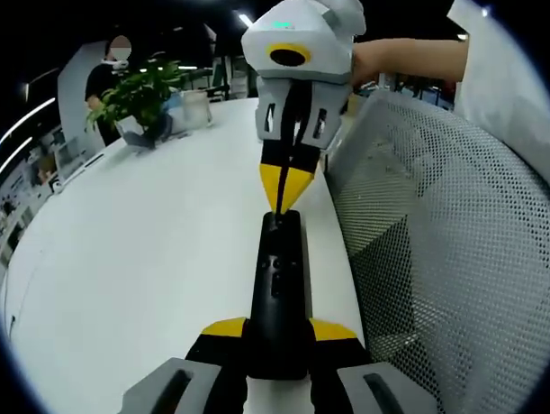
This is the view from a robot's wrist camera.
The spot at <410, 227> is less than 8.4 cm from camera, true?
No.
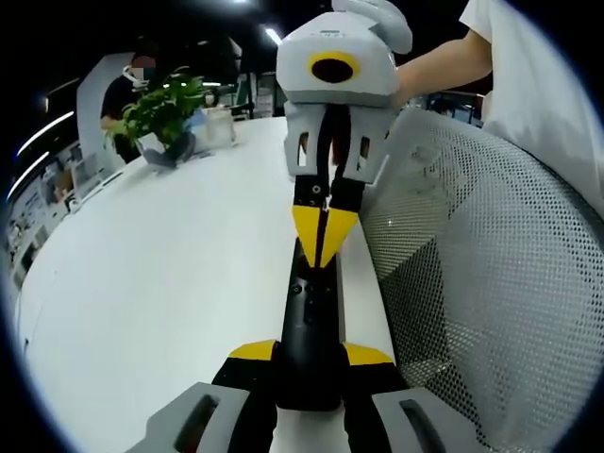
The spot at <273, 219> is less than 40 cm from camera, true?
Yes.
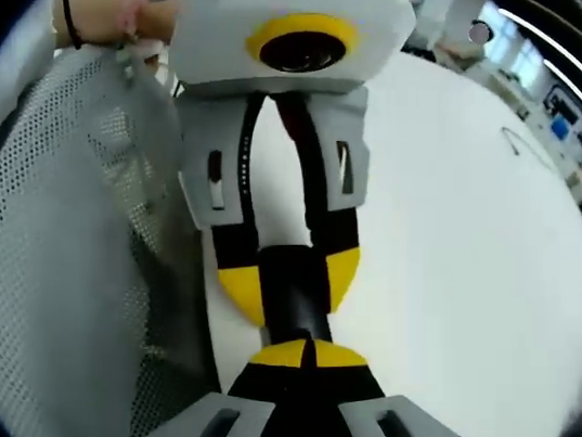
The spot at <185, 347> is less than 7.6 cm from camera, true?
No.
